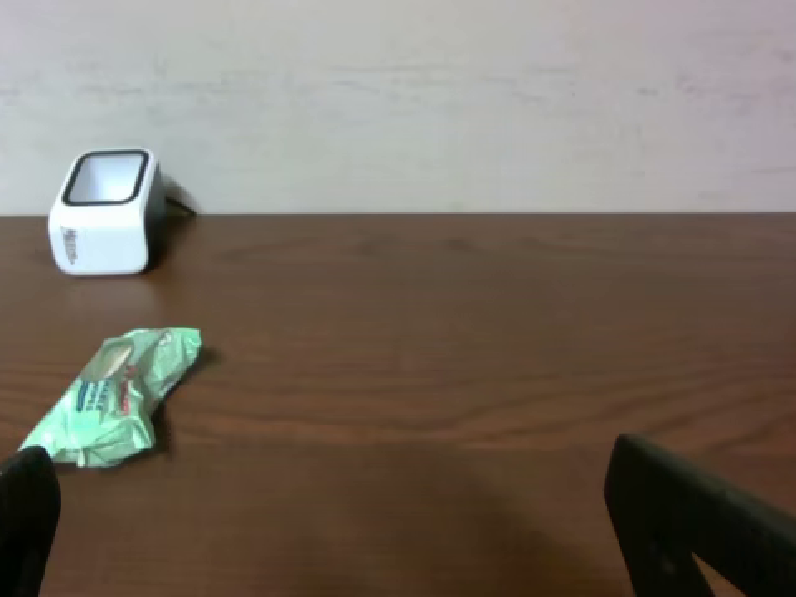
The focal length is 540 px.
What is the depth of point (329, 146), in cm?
58.8
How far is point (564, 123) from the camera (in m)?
0.566
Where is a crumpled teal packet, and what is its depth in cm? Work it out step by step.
Pixel: (115, 398)
Opposite edges: (71, 464), (182, 327)
Apparent size = √((182 − 71)² + (464 − 327)²) = 176 px
Actual size ≈ 10.8 cm
Distance from the camera = focal length × actual size / apparent size = 540 × 10.8 / 176 = 33.1 cm
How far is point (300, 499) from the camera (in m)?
0.289
